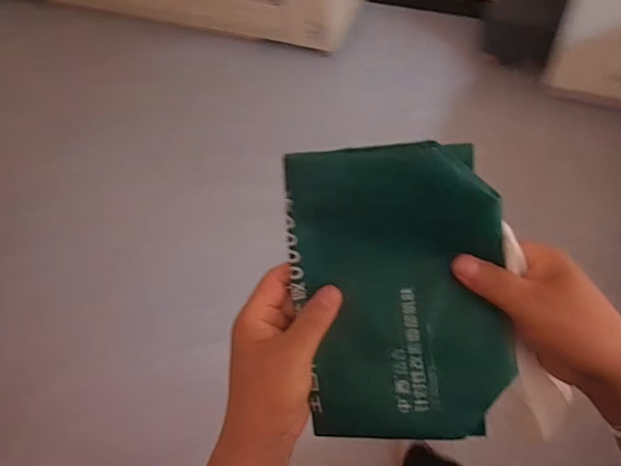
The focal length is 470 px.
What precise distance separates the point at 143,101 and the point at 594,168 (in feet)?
6.12

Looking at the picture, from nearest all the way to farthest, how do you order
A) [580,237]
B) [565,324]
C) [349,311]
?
1. [565,324]
2. [349,311]
3. [580,237]

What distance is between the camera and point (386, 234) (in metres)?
0.31

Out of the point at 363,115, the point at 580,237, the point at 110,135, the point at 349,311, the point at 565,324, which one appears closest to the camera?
the point at 565,324

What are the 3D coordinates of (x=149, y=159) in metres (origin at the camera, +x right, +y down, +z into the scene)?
(-0.739, -0.335, 2.166)

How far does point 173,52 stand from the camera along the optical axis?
216.0 cm

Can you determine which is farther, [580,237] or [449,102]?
[449,102]

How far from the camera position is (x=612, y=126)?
1.65 metres

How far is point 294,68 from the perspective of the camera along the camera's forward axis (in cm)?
228.0

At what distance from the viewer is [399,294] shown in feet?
1.03

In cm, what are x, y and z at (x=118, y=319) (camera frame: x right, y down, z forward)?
(-85.0, 38.2, 209.3)

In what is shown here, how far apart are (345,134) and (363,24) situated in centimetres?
49.8

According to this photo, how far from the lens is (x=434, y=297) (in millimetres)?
311

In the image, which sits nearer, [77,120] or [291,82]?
[77,120]

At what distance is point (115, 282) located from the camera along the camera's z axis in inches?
82.95

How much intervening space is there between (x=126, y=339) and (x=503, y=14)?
6.624ft

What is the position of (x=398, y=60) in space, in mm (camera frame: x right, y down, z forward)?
(392, -769, 2109)

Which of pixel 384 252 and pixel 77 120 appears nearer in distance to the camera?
pixel 384 252

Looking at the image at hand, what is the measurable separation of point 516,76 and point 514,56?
2.97 inches

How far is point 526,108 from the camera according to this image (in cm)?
183.1

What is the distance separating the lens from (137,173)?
213.6 cm

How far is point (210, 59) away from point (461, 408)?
2.20 m

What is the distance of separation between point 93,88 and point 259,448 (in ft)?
6.73
